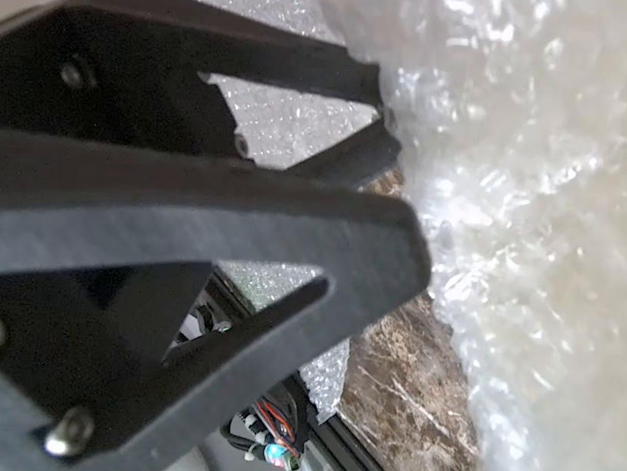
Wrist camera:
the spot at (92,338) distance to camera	0.10 meters
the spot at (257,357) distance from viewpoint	0.09 meters
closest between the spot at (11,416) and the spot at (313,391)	the spot at (11,416)
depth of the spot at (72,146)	0.08 meters
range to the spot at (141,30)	0.13 meters
